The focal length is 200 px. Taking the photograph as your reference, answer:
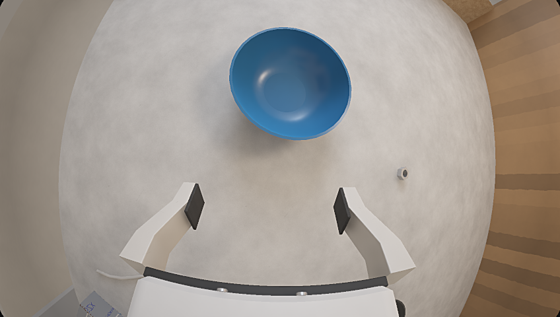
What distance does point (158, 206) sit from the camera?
0.212 metres

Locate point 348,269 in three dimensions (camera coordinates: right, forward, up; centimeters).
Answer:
(10.6, 26.2, -17.3)

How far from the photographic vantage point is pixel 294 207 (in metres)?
0.248

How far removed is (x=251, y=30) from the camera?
247 millimetres

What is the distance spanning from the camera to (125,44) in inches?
8.06

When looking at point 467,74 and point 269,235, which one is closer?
point 269,235

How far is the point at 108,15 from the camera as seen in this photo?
0.633 ft

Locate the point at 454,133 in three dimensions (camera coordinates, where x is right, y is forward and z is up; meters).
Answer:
(0.414, 0.339, 0.060)

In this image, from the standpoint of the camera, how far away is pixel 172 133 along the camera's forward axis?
0.722ft

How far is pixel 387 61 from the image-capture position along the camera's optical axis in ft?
0.979

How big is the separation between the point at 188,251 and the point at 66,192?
0.228 meters

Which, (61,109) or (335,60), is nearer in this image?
(335,60)

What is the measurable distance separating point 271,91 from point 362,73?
0.523ft

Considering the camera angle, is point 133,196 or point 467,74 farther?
point 467,74

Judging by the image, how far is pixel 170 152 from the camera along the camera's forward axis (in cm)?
21.9

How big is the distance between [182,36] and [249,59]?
0.119 m

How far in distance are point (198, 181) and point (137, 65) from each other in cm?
19.2

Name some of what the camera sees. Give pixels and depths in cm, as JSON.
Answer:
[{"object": "nut", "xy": [404, 174], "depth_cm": 28.8}, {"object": "bowl", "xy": [290, 83], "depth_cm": 25.1}]
